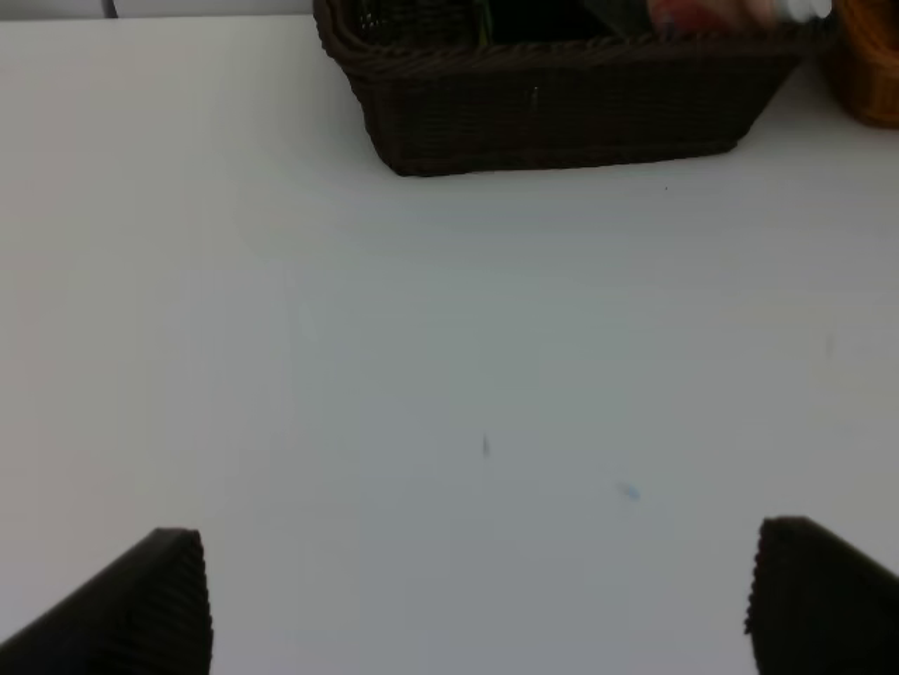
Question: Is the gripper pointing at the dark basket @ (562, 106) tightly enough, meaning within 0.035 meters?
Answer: No

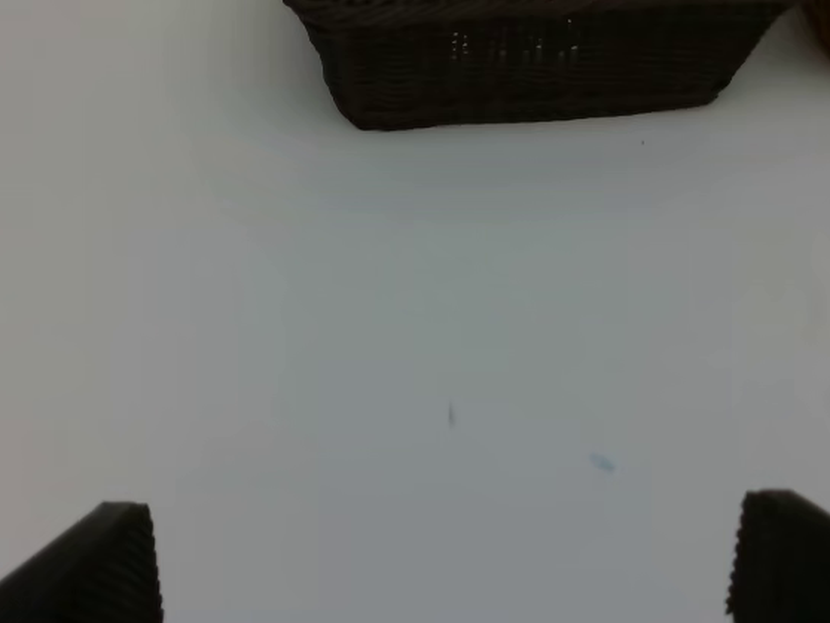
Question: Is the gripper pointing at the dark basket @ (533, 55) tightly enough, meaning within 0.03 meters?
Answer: No

